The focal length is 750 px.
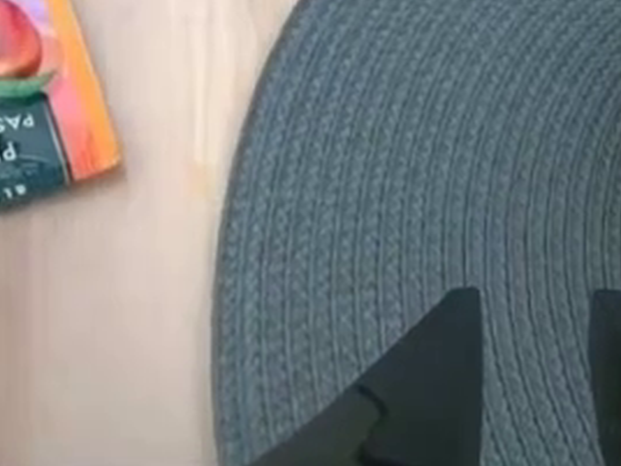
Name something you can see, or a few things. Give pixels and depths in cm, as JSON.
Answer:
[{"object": "round grey mat", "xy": [503, 73], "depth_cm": 19.8}]

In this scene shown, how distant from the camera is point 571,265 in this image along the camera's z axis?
18.0 cm

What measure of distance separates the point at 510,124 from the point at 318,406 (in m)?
0.087

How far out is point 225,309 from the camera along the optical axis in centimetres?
17.4

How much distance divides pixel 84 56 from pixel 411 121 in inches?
3.14

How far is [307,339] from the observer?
172mm

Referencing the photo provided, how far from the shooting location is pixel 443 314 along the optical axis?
0.093 m

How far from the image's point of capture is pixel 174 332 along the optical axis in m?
0.173

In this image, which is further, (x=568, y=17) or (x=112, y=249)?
(x=568, y=17)

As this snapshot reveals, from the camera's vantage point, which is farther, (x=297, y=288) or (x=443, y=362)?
(x=297, y=288)

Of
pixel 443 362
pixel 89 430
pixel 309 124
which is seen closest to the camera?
pixel 443 362

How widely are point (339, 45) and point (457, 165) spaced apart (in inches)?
1.77

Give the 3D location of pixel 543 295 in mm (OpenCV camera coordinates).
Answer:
(57, 15, 177)

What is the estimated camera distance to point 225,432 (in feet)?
0.541

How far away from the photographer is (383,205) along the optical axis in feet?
0.602

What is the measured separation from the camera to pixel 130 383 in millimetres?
169

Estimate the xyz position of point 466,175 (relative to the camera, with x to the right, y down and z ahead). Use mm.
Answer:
(40, -15, 187)

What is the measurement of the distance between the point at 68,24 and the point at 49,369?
3.26 inches
